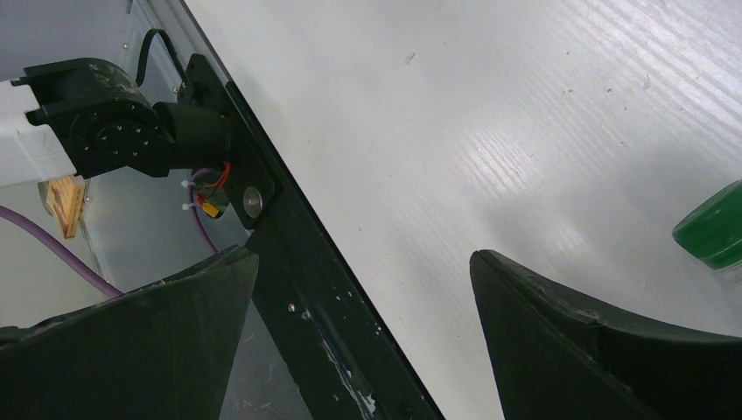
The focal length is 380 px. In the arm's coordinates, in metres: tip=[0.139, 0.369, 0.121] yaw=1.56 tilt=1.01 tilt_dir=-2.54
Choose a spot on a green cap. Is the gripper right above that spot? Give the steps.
Green cap: at (707, 234)
Going straight down, the gripper lands at: (482, 225)
Offset right in the picture ~ 0.103 m
Offset up in the picture ~ 0.012 m (measured in the arm's xy plane; from this camera angle, the point appears below the landing spot)
Picture right, in the arm's axes = (cos(yaw), sin(yaw)) = (cos(1.56), sin(1.56)) = (0.011, 1.000)
Picture up, in the arm's axes = (-sin(yaw), cos(yaw)) = (-1.000, 0.011)
Move = offset right * picture right + offset up * picture up = 0.103 * (0.011, 1.000) + 0.012 * (-1.000, 0.011) = (-0.011, 0.103) m
Target = tip + move = (0.139, 0.369) + (-0.011, 0.103) = (0.128, 0.472) m
Length of the move = sqrt((-0.011)**2 + 0.103**2) = 0.104 m
Lined up (within 0.02 m)? 0.104 >= 0.02, so no
